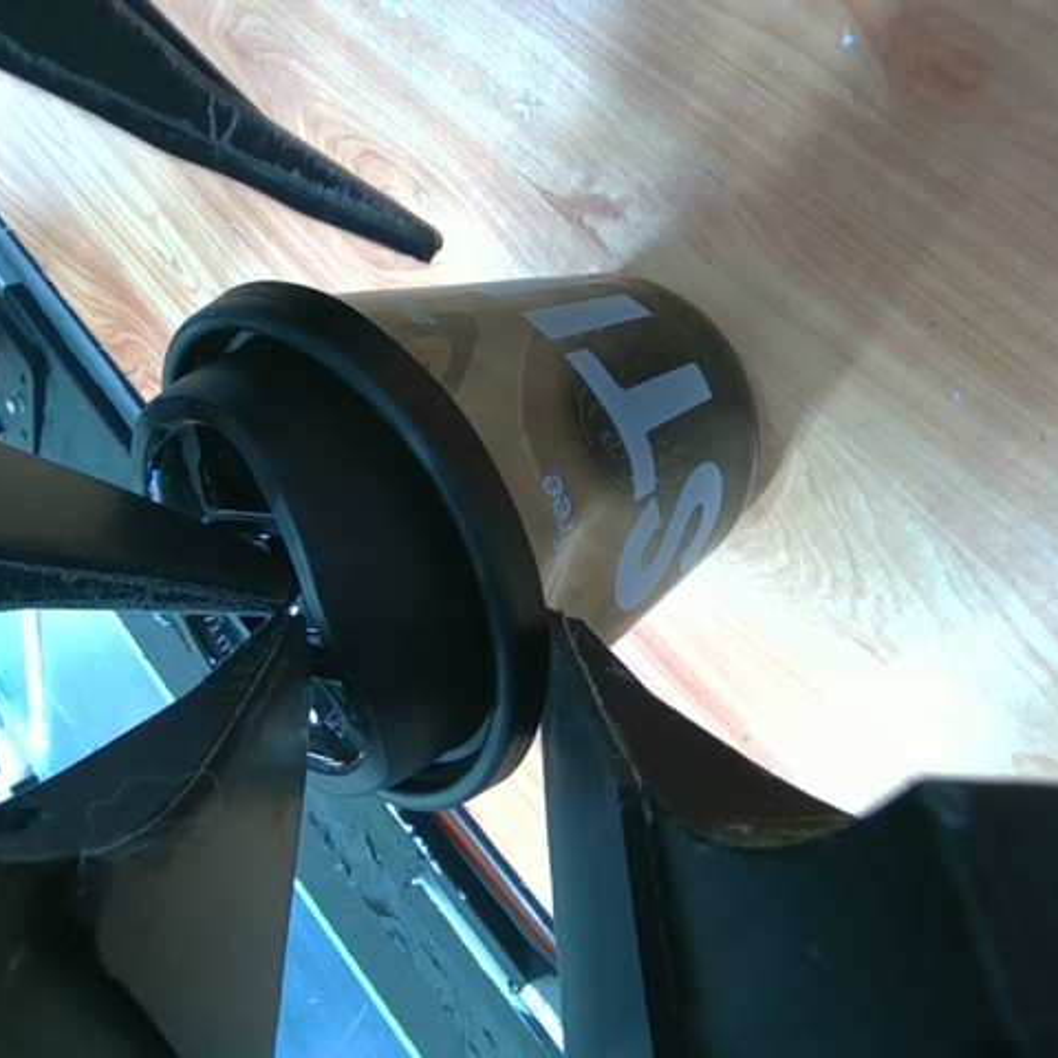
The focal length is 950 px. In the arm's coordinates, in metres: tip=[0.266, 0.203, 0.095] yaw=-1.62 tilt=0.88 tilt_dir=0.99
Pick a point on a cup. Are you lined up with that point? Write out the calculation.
Cup: pixel (629, 428)
Going straight down, the gripper lands at: (419, 634)
Gap right in the image ≈ 0.000 m
Gap up in the image ≈ 0.019 m
Image right, in the arm's axes = (cos(yaw), sin(yaw)) = (cos(-1.62), sin(-1.62)) = (-0.049, -0.999)
Image up, in the arm's axes = (-sin(yaw), cos(yaw)) = (0.999, -0.049)
Move = gap right × image right + gap up × image up = 0.000 × (-0.049, -0.999) + 0.019 × (0.999, -0.049) = (0.019, -0.001) m
New position = tip + move = (0.266, 0.203) + (0.019, -0.001) = (0.285, 0.202) m
Distance to move = √(0.019² + (-0.001)²) = 0.019 m
Lined up (within 0.02 m)? 0.019 < 0.02, so yes
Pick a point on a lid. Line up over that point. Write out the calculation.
Lid: pixel (378, 516)
Going straight down, the gripper lands at: (419, 634)
Gap right in the image ≈ -0.002 m
Gap up in the image ≈ 0.022 m
Image right, in the arm's axes = (cos(yaw), sin(yaw)) = (cos(-1.62), sin(-1.62)) = (-0.049, -0.999)
Image up, in the arm's axes = (-sin(yaw), cos(yaw)) = (0.999, -0.049)
Move = gap right × image right + gap up × image up = -0.002 × (-0.049, -0.999) + 0.022 × (0.999, -0.049) = (0.022, 0.001) m
New position = tip + move = (0.266, 0.203) + (0.022, 0.001) = (0.288, 0.204) m
Distance to move = √(0.022² + 0.001²) = 0.022 m
Lined up before moving (within 0.02 m)? 0.022 ≥ 0.02, so no
